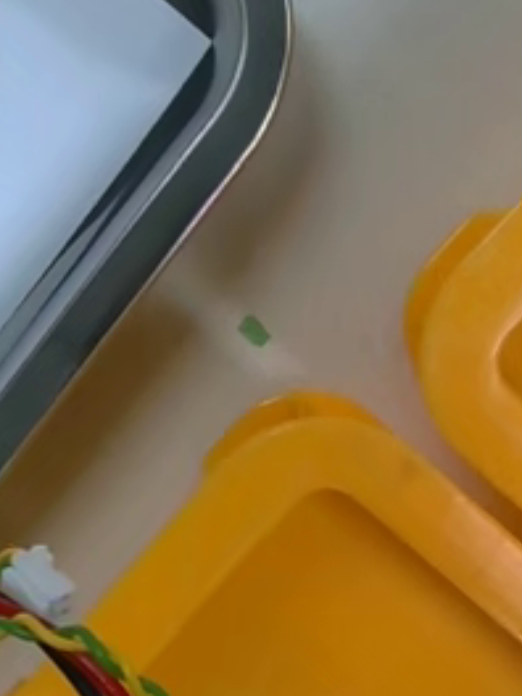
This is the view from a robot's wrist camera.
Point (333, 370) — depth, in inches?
Its depth is about 10.5 in.

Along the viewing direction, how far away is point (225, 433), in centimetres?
The depth is 26.7 cm.

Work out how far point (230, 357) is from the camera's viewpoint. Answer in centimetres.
Somewhere near 26.6 cm.

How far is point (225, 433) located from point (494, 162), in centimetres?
roughly 9.3 cm

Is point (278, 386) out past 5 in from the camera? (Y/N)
Y

